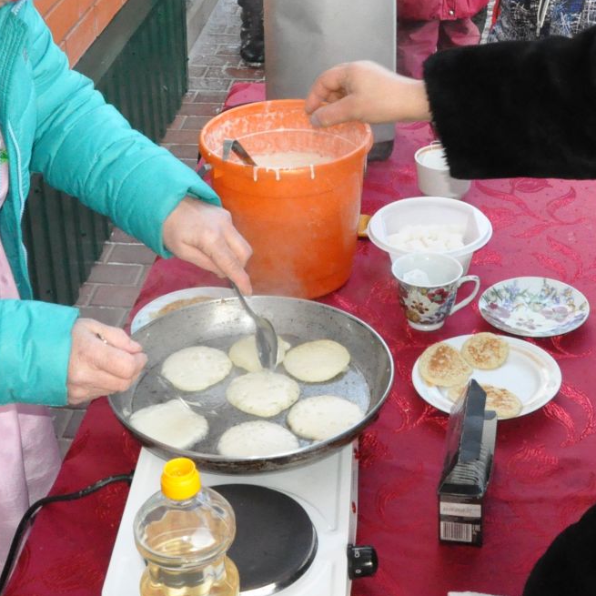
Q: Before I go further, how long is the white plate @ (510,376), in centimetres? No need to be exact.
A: 18 centimetres
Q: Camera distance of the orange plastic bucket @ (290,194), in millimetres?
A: 1936 millimetres
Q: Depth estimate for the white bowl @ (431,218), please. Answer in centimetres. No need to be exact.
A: 223 centimetres
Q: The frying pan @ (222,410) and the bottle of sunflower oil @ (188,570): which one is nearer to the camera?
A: The bottle of sunflower oil
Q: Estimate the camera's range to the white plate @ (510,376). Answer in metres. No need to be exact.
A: 1.87 metres
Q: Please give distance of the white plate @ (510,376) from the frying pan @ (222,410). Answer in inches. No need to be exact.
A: 14 inches
